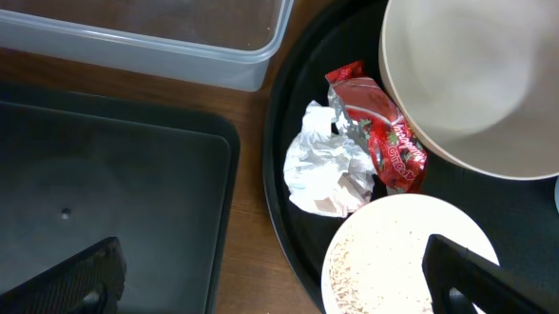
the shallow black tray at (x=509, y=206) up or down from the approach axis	down
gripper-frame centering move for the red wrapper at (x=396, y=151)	right 94 mm, down 40 mm
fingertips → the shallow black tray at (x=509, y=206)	272 mm
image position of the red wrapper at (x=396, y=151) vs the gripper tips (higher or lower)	higher
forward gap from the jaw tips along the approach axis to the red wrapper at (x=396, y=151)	142 mm
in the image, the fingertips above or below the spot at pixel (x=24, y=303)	above
